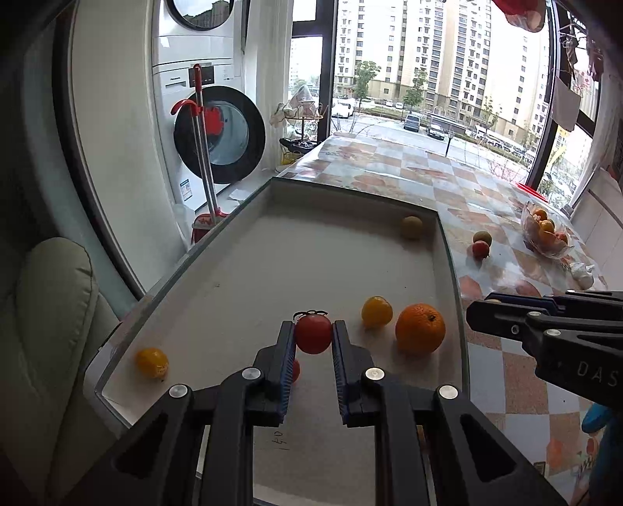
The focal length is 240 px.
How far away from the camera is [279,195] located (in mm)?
290

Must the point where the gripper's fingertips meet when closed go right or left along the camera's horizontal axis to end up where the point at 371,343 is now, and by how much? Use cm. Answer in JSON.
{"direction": "right", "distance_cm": 4.2}

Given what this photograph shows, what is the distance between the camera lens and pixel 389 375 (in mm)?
77

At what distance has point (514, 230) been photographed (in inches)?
12.21

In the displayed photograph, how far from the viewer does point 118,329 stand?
0.15m

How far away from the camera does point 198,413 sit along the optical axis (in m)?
0.06

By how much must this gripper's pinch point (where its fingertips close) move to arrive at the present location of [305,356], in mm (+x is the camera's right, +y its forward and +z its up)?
(-6, 25, -26)

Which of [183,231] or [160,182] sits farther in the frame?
[183,231]

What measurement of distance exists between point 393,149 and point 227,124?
73.7 centimetres

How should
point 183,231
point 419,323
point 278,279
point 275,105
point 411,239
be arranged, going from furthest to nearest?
point 275,105 → point 183,231 → point 411,239 → point 278,279 → point 419,323

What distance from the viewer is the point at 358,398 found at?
7.2 centimetres

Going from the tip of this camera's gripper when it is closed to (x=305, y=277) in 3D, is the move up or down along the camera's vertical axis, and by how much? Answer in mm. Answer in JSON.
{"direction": "up", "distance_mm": 25}

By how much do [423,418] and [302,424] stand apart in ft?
0.28

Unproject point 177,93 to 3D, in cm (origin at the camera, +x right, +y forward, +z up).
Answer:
(-65.0, 78.8, 82.4)

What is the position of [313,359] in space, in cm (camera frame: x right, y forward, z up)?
(0.0, 15.4, -6.3)

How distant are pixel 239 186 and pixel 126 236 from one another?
3.283 ft

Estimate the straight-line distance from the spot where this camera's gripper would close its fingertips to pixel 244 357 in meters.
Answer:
0.06

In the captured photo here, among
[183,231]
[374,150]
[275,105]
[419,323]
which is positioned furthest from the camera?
[275,105]

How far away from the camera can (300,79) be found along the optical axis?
135.7 centimetres

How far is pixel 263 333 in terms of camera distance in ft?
0.55

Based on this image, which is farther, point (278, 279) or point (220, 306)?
point (278, 279)

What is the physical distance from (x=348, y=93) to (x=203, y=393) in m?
3.39

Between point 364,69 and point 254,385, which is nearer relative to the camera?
point 254,385

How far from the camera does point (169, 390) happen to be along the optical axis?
6.4 cm

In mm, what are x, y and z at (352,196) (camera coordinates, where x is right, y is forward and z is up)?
(45, 271, 82)

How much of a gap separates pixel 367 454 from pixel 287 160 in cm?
173.3

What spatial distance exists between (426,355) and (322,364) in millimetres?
79
